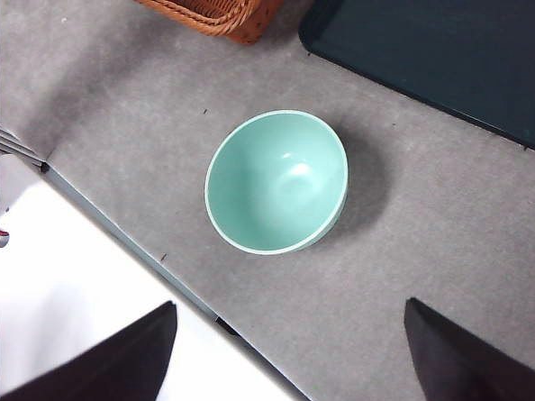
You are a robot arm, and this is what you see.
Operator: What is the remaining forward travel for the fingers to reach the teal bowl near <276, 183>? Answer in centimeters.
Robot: Looks like 25.2cm.
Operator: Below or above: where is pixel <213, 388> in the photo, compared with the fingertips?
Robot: Pixel <213, 388> appears below the fingertips in the photo.
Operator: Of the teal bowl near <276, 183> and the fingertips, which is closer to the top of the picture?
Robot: The teal bowl near <276, 183> is nearer the top of the picture than the fingertips.
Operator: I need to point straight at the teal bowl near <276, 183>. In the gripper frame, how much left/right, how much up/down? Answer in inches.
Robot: The gripper should go 0.5in to the left and 1.4in down.
